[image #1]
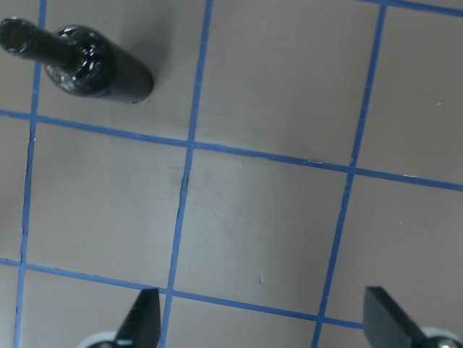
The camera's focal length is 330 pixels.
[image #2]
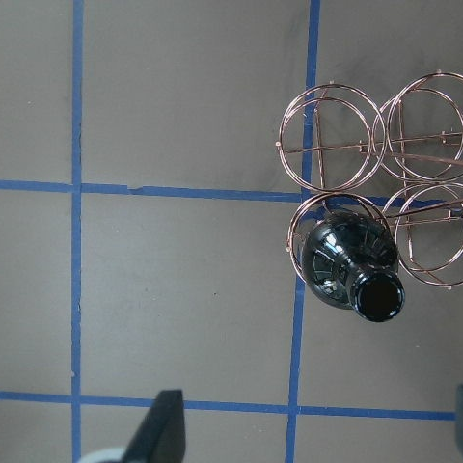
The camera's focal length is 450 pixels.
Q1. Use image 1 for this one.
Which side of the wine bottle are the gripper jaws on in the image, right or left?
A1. right

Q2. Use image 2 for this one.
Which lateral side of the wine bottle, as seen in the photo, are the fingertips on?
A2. left

